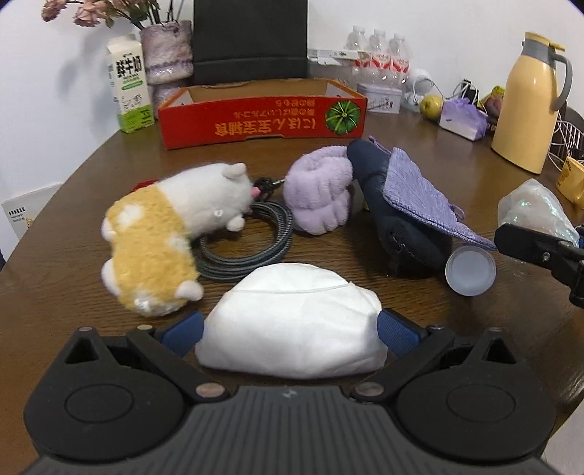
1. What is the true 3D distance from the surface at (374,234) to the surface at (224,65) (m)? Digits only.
0.508
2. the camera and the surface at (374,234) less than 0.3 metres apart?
Yes.
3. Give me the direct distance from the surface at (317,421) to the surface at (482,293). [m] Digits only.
0.180
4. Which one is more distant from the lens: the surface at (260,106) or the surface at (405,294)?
surface at (260,106)
